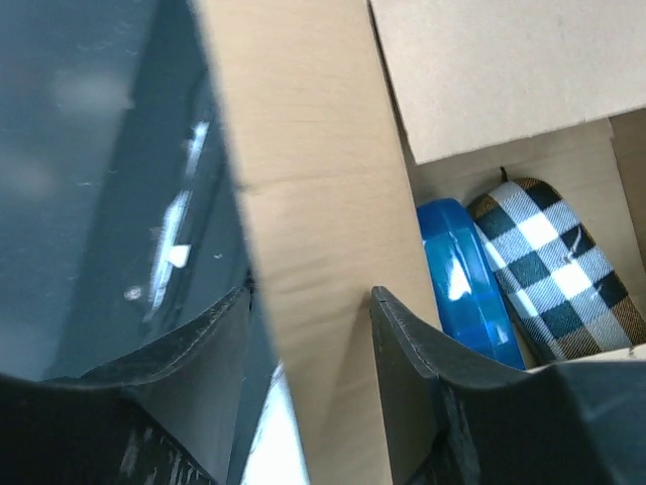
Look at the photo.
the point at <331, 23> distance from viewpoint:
0.15 meters
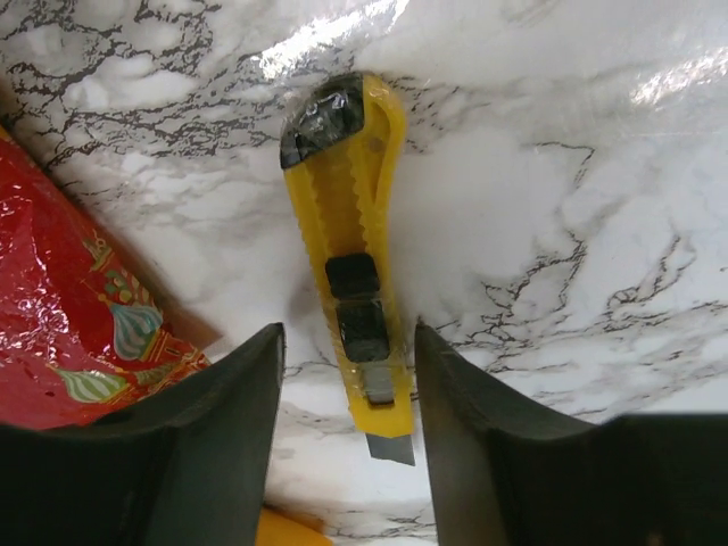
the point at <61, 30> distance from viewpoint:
0.12 meters
